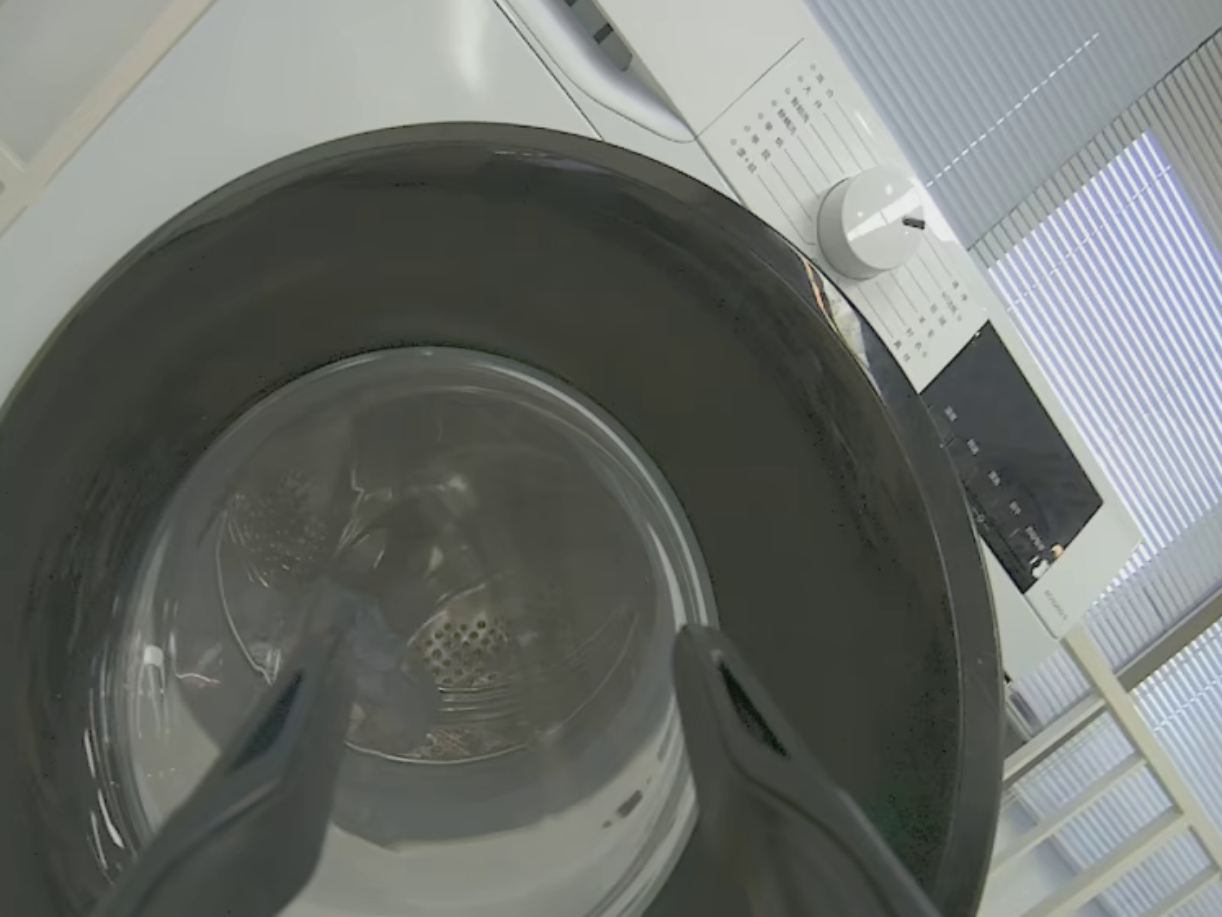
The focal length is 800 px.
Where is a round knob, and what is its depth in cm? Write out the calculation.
Location: (874, 223)
Edges: (821, 242), (923, 203)
Apparent span = sqrt((923 - 821)^2 + (242 - 203)^2) = 109 px
Physical span: about 5.8 cm
Depth = focal length * physical span / apparent span = 800 * 5.8 / 109 = 42.6 cm
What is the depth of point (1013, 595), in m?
0.462
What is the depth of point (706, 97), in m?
0.381
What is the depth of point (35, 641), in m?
0.384
